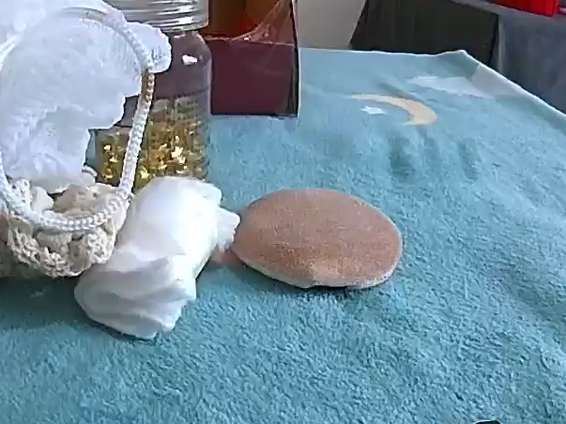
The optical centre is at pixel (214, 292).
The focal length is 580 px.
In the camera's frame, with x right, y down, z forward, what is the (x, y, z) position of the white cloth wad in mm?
-12, -2, 142
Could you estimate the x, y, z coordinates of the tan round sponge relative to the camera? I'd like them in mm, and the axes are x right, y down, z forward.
31, -7, 168
